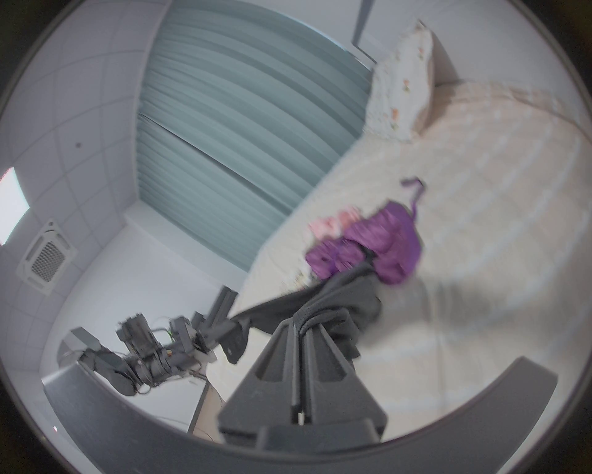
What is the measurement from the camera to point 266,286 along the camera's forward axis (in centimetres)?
90.4

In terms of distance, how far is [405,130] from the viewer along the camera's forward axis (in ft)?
1.268

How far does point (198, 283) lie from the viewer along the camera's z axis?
8.754 feet

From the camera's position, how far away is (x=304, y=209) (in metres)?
1.191

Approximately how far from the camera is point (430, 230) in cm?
24.2

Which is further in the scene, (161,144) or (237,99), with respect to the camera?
(161,144)

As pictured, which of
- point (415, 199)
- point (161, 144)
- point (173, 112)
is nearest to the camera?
point (415, 199)

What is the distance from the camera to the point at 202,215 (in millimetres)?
2273

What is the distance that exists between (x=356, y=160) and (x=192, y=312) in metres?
3.189

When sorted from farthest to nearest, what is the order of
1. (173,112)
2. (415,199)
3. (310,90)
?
(173,112) → (310,90) → (415,199)

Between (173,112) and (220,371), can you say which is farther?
(173,112)

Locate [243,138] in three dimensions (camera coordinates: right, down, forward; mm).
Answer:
(-519, -984, 1392)

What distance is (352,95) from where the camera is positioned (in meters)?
0.985

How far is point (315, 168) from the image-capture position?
1.480 meters

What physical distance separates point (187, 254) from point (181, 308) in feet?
3.167

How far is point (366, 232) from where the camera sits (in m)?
0.310

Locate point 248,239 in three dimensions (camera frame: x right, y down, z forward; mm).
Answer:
(-736, 41, 2421)

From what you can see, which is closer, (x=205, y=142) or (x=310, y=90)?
(x=310, y=90)

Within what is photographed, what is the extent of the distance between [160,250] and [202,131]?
2.320 metres

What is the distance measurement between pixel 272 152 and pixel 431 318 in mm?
1649

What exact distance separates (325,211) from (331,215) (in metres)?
0.100

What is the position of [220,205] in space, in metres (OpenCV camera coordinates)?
(-1.031, -0.431, 2.065)

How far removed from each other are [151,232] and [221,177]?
1.895 metres
